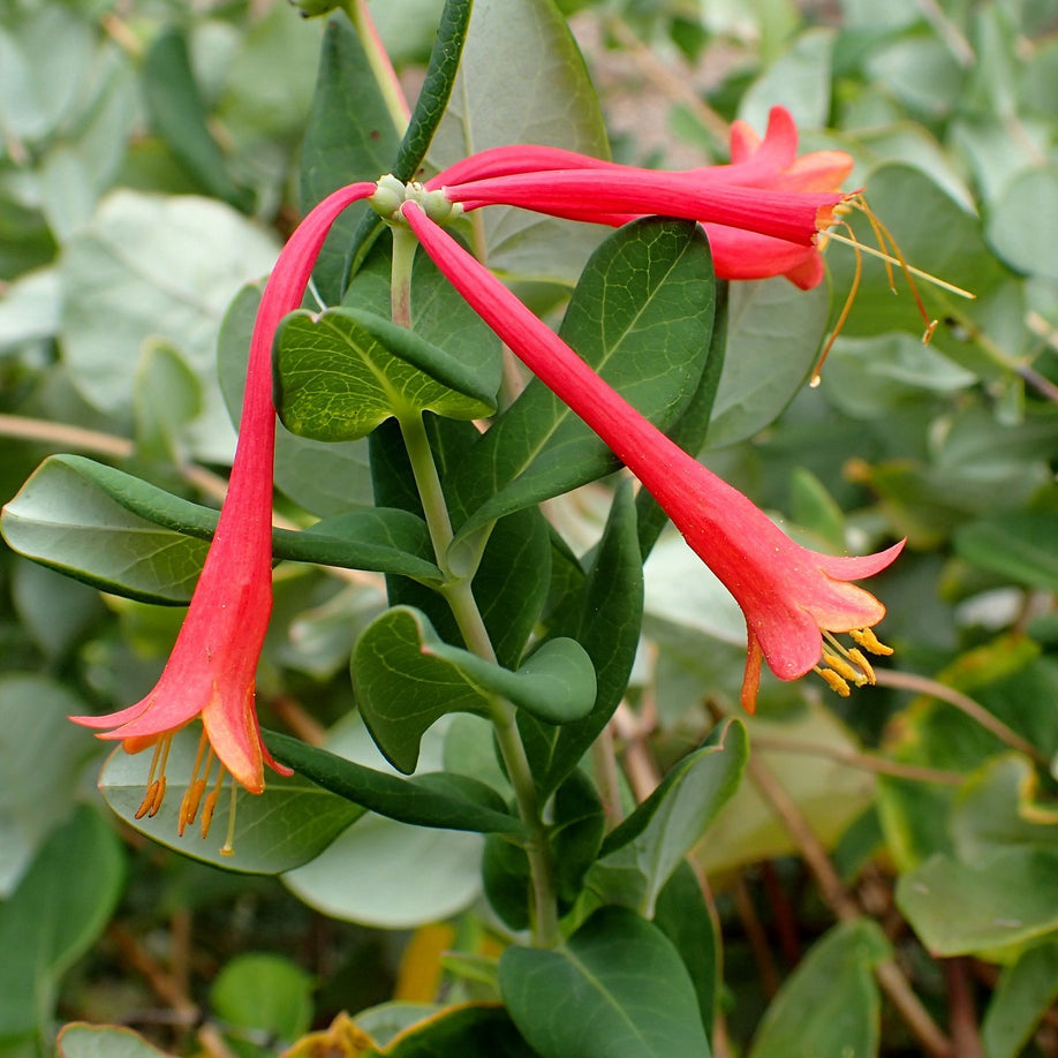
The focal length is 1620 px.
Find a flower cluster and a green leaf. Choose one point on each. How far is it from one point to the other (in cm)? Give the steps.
Flower cluster: at (701, 508), depth ≈ 11.6 cm
Green leaf: at (175, 531), depth ≈ 11.4 cm
Gap across the image ≈ 3.7 cm
Depth gap = 11.6 - 11.4 = 0.2 cm
Total distance = √(gap across the image² + depth gap²) = √(3.7² + 0.2²) = 3.7 cm
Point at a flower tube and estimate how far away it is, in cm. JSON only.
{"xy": [228, 579], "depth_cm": 11.1}
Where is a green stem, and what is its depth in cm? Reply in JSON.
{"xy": [499, 705], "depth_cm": 12.3}
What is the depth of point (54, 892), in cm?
20.8
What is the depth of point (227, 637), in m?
0.111
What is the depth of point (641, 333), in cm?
11.9
